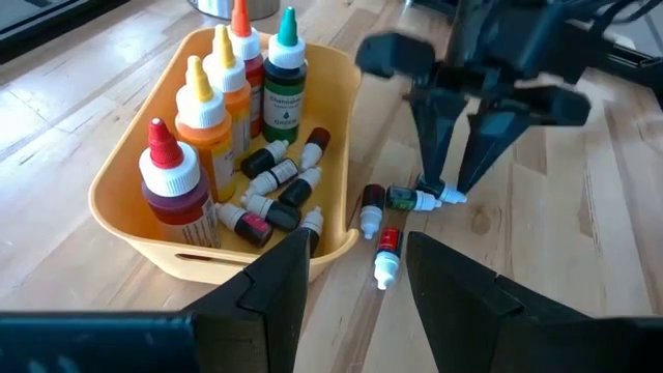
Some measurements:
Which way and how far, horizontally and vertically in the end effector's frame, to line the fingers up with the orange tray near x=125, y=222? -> 12.4cm left, 2.4cm down
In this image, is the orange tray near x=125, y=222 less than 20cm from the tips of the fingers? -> yes
